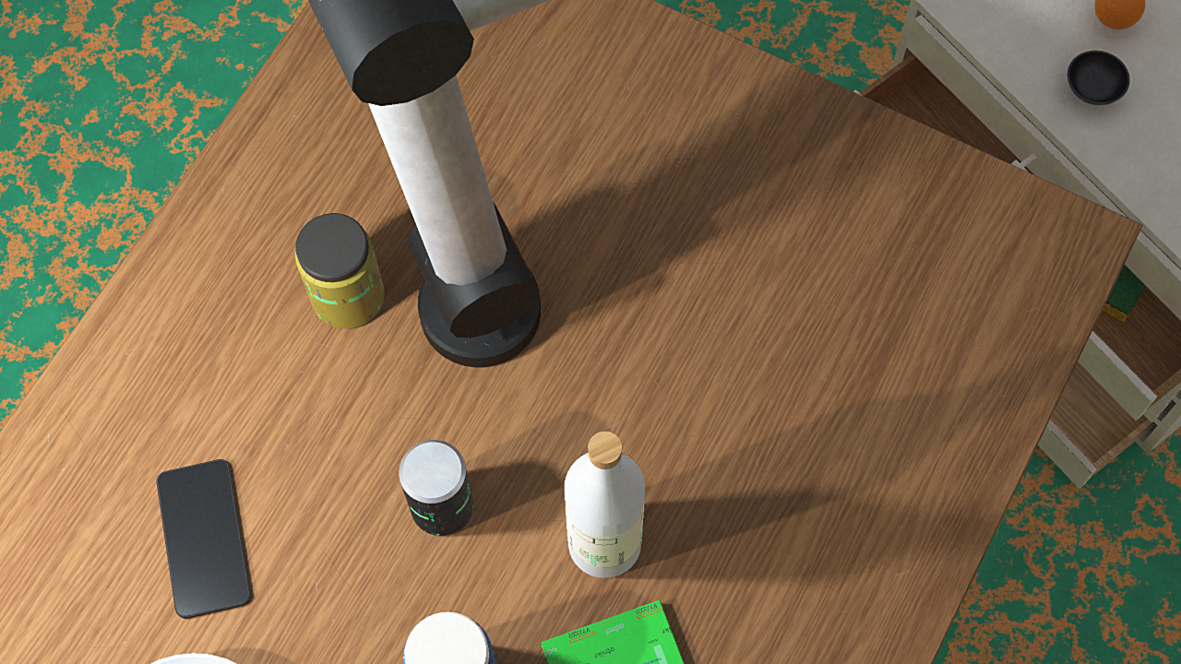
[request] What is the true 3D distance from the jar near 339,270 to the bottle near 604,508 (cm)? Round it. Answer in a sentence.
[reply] The distance from the jar near 339,270 to the bottle near 604,508 is 40 centimetres.
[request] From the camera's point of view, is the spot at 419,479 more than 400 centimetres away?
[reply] no
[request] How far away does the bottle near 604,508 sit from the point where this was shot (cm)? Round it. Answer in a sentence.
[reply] The range from the camera to the bottle near 604,508 is 165 centimetres.
